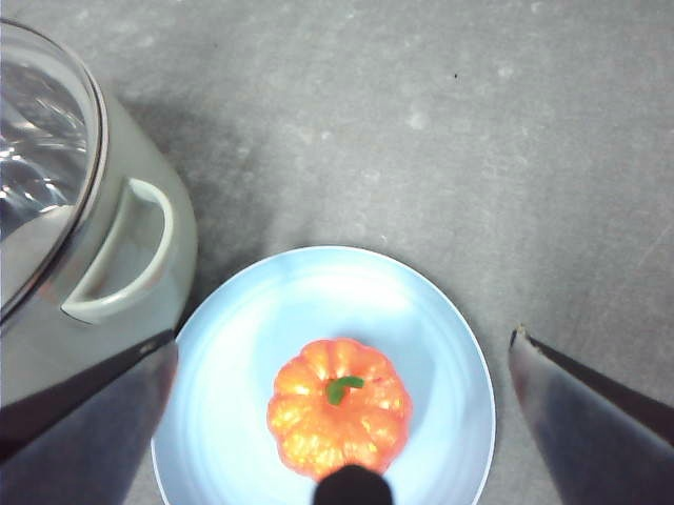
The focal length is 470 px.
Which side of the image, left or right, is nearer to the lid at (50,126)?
left
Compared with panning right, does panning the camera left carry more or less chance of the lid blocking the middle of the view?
more
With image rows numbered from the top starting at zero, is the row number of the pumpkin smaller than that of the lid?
no
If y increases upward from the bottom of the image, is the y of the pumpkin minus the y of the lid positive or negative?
negative
